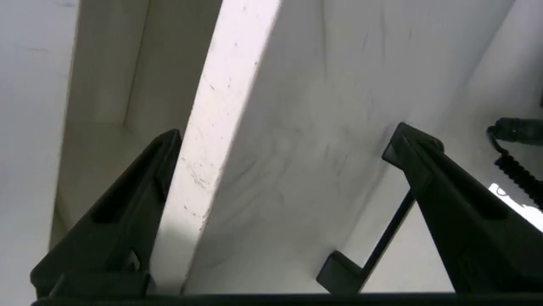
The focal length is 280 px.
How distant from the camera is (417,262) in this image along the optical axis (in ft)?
1.567
